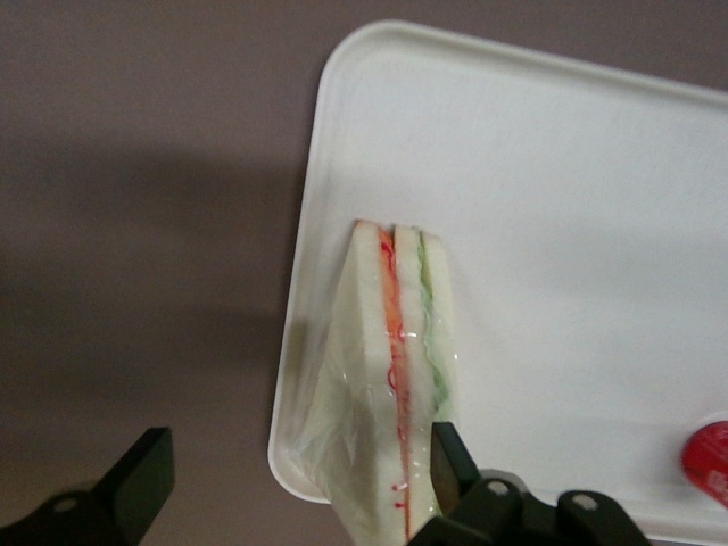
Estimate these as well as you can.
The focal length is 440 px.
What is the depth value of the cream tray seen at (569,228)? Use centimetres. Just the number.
24.5
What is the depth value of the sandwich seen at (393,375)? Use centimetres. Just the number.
19.2
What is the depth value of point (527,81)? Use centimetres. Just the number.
22.4
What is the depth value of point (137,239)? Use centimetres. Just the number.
23.5
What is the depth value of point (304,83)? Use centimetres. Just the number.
22.0
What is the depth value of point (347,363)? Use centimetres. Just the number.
20.7
